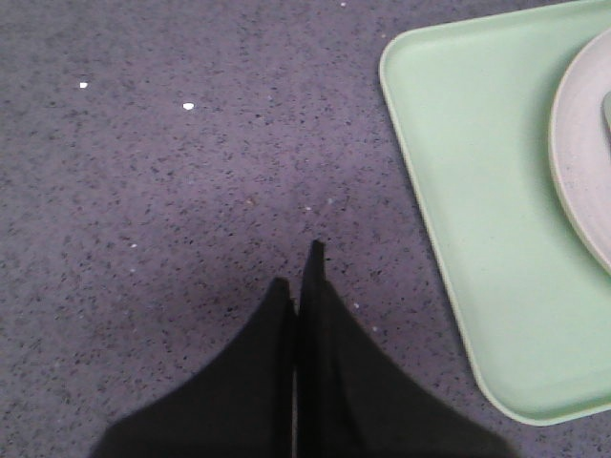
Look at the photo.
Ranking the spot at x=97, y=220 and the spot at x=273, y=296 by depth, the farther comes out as the spot at x=97, y=220.
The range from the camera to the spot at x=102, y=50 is 13.6 in.
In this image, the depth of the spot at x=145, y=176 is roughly 12.4 in.
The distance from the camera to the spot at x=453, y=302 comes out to 11.1 in.
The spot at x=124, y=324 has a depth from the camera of 11.2 in.
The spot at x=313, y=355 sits 3.6 in from the camera.
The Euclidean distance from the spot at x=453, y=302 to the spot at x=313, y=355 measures 8.3 in.
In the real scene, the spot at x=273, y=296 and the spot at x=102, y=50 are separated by 12.0 in, point to point.
